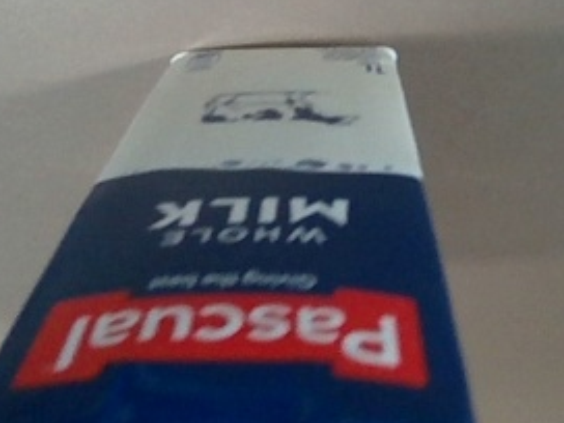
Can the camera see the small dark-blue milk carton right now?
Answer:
yes
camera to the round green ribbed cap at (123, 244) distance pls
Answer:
not in this picture
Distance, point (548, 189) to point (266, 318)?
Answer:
19.3 cm
